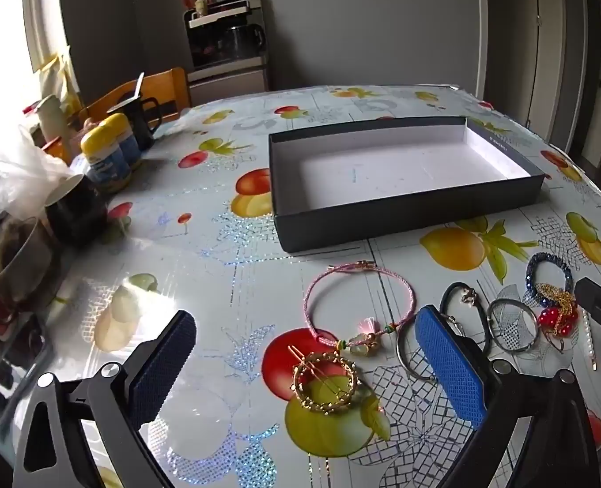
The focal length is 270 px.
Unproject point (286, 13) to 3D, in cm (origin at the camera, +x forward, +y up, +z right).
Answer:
(101.7, 117.5, -7.8)

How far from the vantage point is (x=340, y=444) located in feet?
0.39

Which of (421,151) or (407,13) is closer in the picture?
(421,151)

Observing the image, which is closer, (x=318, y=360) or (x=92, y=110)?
(x=318, y=360)

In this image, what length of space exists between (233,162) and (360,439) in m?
0.36

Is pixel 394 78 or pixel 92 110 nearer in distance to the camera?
pixel 92 110

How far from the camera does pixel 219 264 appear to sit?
9.01 inches

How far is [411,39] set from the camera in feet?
3.58

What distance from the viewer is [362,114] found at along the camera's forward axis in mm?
447

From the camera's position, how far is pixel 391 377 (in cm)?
14.4

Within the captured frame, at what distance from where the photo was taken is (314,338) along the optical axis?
0.561 ft

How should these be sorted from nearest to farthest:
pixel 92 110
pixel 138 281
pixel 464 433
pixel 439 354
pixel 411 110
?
pixel 439 354
pixel 464 433
pixel 138 281
pixel 411 110
pixel 92 110

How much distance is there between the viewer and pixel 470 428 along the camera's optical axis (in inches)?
4.23

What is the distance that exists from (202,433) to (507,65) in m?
2.55

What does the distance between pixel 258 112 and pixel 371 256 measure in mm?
442

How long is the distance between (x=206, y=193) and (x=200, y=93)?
0.95 m

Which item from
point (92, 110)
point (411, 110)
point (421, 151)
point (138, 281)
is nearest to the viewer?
point (138, 281)

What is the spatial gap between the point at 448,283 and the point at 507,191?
125mm

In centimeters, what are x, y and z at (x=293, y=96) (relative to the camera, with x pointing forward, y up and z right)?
(58.1, 35.1, -1.8)

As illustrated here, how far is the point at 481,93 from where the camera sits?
1269mm

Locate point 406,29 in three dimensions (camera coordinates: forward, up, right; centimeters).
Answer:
(105.4, 116.5, 57.6)

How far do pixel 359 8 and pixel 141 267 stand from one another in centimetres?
152.4

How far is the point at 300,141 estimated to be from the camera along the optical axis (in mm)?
326
